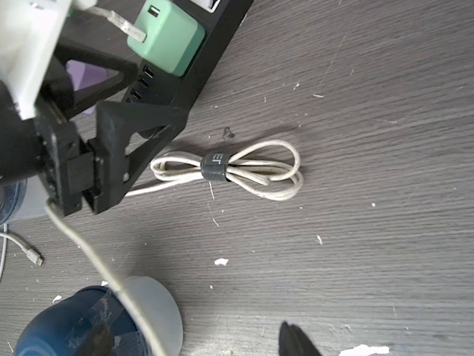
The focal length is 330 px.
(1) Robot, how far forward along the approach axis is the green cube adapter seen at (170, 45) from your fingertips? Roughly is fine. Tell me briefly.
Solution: Roughly 0.18 m ahead of the tips.
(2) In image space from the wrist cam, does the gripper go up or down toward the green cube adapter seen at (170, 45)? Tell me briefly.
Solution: Should be up.
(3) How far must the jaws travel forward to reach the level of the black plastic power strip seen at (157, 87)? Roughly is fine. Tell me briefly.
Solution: 0.20 m ahead.
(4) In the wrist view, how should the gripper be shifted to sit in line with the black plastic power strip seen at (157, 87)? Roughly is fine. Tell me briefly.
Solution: Move 0.04 m to the left and 0.01 m up.
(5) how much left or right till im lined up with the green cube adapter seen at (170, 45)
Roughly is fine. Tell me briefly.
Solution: I'd say 0.02 m to the left.
